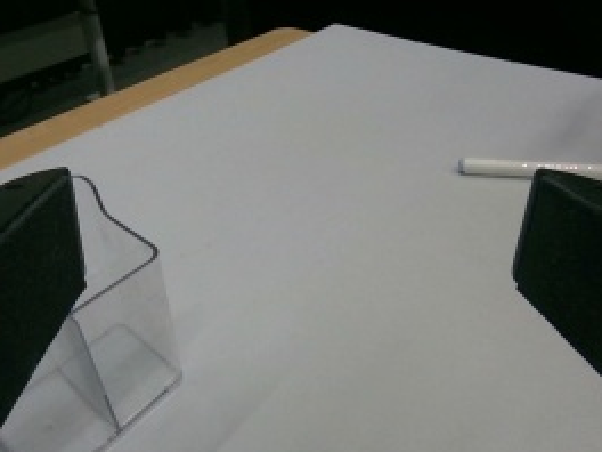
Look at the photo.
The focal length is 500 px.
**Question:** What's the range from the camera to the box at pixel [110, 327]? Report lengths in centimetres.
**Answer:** 19.6 centimetres

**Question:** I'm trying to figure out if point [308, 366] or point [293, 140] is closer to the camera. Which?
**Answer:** Point [308, 366]

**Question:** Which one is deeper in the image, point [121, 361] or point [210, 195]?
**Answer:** Point [210, 195]

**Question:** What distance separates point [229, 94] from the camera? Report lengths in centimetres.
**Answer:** 53.2 centimetres

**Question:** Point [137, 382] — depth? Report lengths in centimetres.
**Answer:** 22.7 centimetres

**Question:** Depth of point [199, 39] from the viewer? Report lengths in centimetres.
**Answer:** 267.8 centimetres

